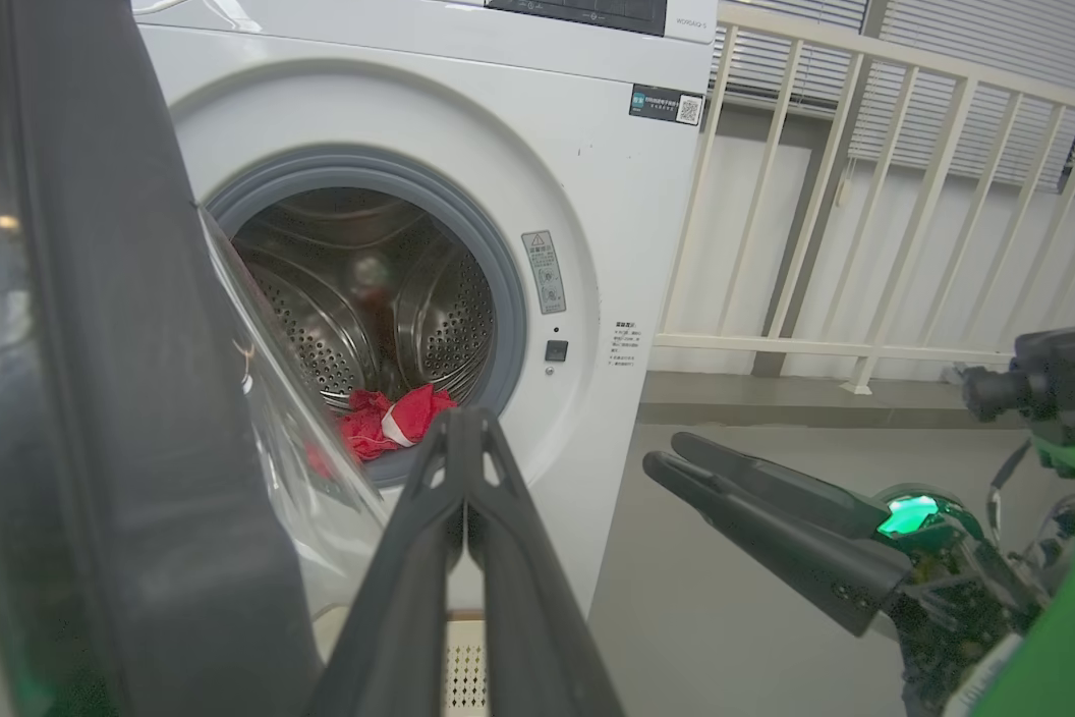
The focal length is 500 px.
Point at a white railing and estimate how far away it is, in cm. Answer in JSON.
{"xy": [972, 76], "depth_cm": 118.7}
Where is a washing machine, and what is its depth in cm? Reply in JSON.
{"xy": [438, 129], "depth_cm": 41.7}
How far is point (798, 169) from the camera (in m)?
1.45
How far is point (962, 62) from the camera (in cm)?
117.0
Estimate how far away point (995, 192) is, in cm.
143.5
